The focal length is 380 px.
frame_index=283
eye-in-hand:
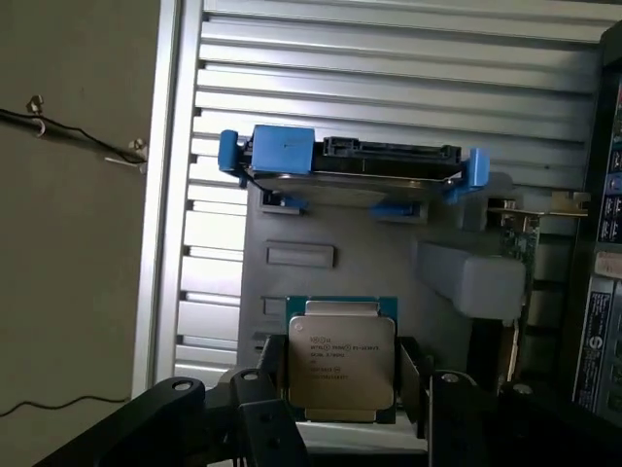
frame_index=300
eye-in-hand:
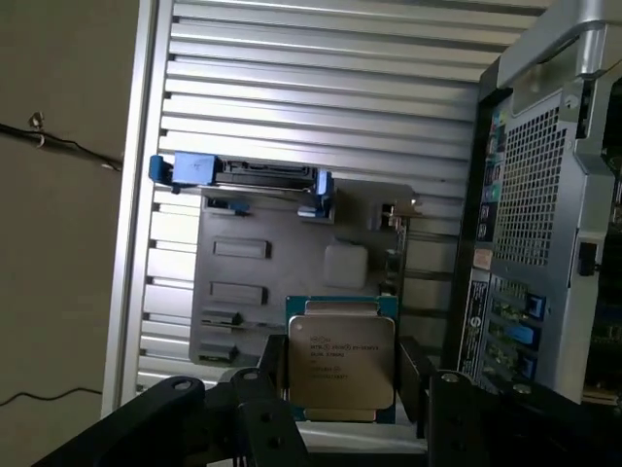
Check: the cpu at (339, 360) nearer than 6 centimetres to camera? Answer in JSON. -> {"answer": false}
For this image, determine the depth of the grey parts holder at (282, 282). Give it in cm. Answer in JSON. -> {"answer_cm": 39.2}
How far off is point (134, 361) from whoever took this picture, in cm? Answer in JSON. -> {"answer_cm": 40.8}
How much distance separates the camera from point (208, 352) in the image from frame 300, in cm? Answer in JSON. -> {"answer_cm": 38.0}
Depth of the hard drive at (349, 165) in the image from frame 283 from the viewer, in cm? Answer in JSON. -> {"answer_cm": 16.6}
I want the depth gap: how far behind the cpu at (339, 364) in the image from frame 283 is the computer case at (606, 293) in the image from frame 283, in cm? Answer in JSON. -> {"answer_cm": 15.8}
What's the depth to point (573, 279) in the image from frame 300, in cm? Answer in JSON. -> {"answer_cm": 22.2}
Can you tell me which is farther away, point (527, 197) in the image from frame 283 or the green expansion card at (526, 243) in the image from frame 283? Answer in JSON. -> {"answer": "point (527, 197) in the image from frame 283"}
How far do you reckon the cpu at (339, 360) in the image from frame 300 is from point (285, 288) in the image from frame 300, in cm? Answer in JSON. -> {"answer_cm": 25.7}
